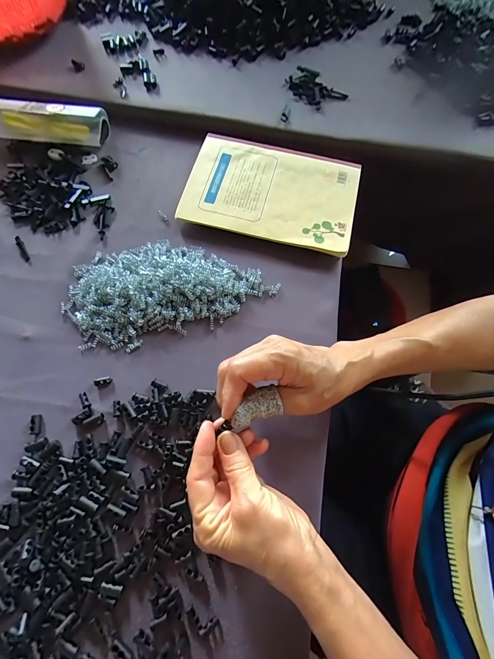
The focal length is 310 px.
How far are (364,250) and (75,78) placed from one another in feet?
2.149

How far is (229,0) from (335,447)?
68.5 cm

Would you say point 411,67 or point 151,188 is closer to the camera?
point 151,188

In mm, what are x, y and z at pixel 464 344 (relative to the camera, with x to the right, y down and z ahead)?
(207, 14, 296)

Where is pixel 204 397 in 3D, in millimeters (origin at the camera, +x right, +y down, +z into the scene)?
(-42, 67, 308)

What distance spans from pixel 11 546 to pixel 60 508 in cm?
4.7

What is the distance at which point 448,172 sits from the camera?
17.34 inches

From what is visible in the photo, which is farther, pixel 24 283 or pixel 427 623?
pixel 24 283

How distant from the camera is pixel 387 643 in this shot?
20.7 centimetres

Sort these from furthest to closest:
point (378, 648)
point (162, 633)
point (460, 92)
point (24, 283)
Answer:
point (460, 92)
point (24, 283)
point (162, 633)
point (378, 648)

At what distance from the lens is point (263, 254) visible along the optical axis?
0.369 metres

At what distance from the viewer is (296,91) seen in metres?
0.440

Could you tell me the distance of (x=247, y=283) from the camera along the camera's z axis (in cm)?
35.2

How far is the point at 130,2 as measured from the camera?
1.655 feet

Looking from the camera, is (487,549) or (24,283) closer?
(487,549)

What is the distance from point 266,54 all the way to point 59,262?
1.416 feet

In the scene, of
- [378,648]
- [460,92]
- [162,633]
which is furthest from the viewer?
[460,92]

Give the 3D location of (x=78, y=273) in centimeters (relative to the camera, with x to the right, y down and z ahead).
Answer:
(-19.3, -6.4, 35.7)

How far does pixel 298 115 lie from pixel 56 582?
0.573m

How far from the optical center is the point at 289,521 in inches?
8.32

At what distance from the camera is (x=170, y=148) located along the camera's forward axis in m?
0.420

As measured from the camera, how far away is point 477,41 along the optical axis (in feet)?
1.515

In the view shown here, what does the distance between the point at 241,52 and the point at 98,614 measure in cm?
69.0
